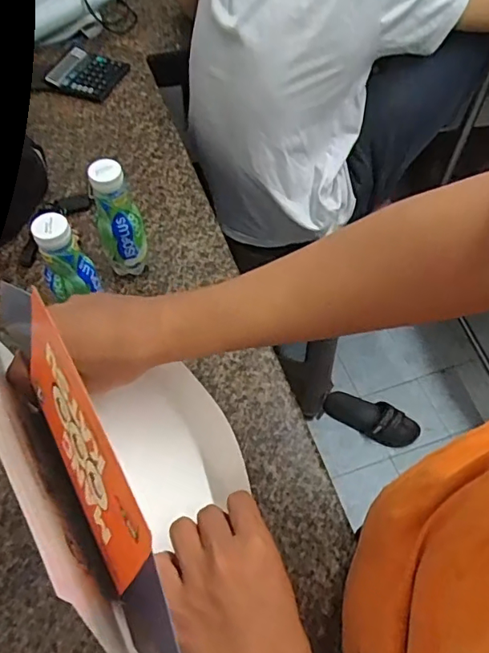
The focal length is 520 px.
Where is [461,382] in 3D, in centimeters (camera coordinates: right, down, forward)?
(64.9, 16.7, 155.3)

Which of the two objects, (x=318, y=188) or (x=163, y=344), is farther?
(x=318, y=188)

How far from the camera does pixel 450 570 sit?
0.349m

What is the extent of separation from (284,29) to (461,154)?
88.7 cm

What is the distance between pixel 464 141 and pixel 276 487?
1272 mm

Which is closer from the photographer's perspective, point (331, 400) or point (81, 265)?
point (81, 265)

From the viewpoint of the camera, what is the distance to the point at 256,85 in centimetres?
84.6

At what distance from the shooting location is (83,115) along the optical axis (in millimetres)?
977

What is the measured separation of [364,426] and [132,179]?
38.11 inches

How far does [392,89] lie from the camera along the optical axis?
3.081 ft

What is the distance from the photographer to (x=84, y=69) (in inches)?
40.73

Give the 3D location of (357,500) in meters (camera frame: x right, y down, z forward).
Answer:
(0.308, 0.474, 1.409)

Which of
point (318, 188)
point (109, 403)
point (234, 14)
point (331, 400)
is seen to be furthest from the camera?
point (331, 400)

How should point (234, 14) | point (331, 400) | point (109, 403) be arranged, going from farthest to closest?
1. point (331, 400)
2. point (234, 14)
3. point (109, 403)

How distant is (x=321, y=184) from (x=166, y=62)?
448 mm

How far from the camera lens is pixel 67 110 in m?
0.982

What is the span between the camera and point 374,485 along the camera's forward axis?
1.431 metres

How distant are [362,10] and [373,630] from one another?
2.728 feet

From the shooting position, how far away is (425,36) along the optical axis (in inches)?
33.91

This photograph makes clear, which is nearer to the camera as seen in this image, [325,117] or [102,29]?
[325,117]

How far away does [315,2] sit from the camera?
0.811m

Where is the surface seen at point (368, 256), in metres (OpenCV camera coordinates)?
(0.082, -0.046, 0.344)

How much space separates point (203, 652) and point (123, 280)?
53.8cm
